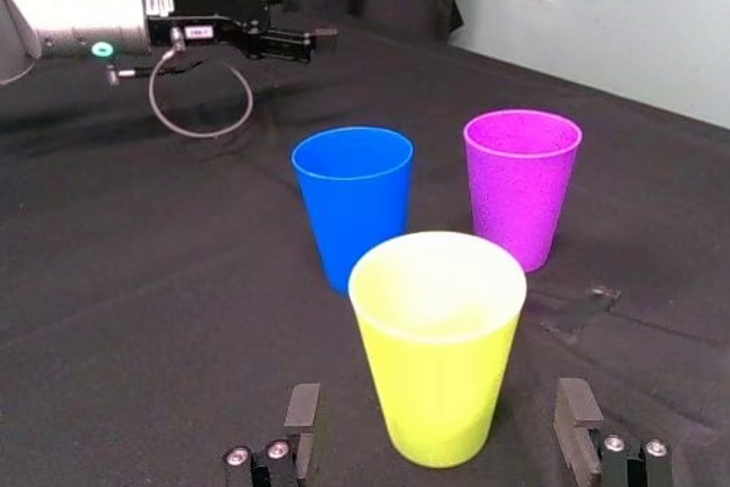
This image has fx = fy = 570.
How long do you think the yellow-green cup seen at (435,296) is in centimetres? Answer in a sentence. -> In real life, the yellow-green cup seen at (435,296) is about 9.3 cm long.
How wide is the yellow-green cup seen at (435,296) from the gripper's point of view in centimetres? Answer in a sentence. -> In reality, the yellow-green cup seen at (435,296) is 5.3 cm wide.
Tell me: the yellow-green cup seen at (435,296) or the blue cup seen at (338,163), which is nearer the camera? Answer in a sentence. -> Checking the yellow-green cup seen at (435,296) against the blue cup seen at (338,163), the one with less depth is the yellow-green cup.
